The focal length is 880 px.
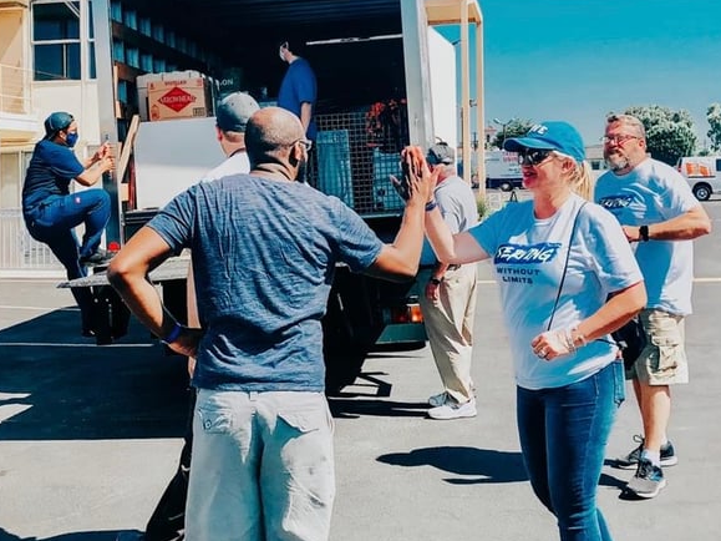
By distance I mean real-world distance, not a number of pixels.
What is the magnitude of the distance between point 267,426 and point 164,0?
244 inches

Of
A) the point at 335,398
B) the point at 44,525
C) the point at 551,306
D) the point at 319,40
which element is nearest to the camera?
the point at 551,306

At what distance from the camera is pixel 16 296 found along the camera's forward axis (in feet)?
45.6

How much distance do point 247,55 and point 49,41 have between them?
47.1 ft

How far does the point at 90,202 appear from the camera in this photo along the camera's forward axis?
6082 mm

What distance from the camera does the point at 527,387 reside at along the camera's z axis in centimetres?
317

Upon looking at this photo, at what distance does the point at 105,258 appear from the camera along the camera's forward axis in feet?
20.7

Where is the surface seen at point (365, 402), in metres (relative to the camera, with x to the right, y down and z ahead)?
(0.04, 0.99, 6.62)

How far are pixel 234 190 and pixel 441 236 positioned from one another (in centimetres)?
124

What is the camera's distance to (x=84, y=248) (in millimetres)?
6322

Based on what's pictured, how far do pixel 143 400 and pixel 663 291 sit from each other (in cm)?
409

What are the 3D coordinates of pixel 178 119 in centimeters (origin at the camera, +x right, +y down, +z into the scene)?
(-145, -121, 702)

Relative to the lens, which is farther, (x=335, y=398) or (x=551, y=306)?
(x=335, y=398)

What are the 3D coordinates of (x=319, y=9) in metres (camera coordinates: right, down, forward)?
(-0.38, -2.40, 8.11)

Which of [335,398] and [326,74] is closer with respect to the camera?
[335,398]

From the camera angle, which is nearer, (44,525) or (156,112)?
(44,525)

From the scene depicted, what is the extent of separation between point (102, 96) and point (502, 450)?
3.76 meters

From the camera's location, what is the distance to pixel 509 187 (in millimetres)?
60465

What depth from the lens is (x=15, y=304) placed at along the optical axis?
42.3ft

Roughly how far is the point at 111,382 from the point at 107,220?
1.88 m

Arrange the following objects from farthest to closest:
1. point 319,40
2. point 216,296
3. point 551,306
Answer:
point 319,40 > point 551,306 > point 216,296

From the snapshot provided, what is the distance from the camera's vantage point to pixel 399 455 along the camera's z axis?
208 inches

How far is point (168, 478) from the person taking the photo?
502 cm
